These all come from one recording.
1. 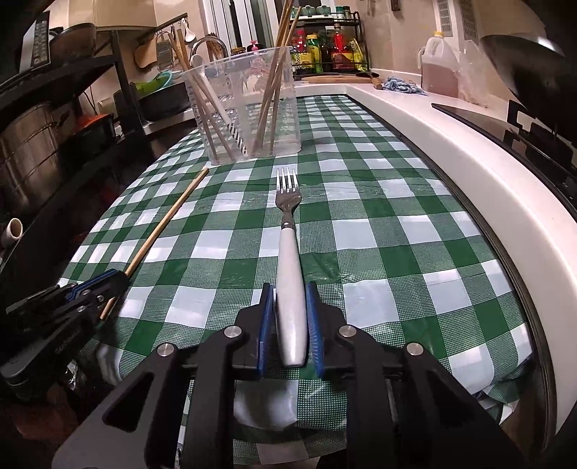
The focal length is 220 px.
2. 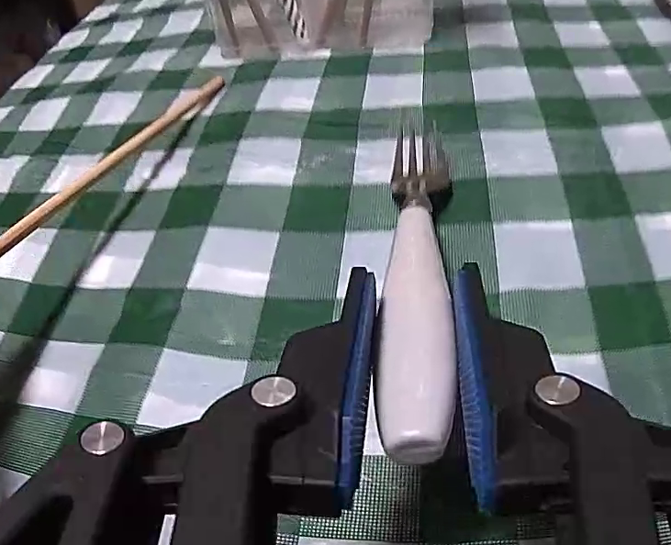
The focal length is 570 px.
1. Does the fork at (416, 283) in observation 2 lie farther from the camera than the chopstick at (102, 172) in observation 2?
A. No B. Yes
A
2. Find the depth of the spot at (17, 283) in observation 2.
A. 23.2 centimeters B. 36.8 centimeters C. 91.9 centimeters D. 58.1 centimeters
A
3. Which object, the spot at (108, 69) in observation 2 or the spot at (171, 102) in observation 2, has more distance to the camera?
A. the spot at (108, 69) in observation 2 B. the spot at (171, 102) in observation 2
A
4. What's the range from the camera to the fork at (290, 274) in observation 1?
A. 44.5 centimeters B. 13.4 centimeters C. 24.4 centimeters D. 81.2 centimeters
B
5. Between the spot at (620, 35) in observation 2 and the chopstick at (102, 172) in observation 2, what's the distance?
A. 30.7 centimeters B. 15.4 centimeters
A
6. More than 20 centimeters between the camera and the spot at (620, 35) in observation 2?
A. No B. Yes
B
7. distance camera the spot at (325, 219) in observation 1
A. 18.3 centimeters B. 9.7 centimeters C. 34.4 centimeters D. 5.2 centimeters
A
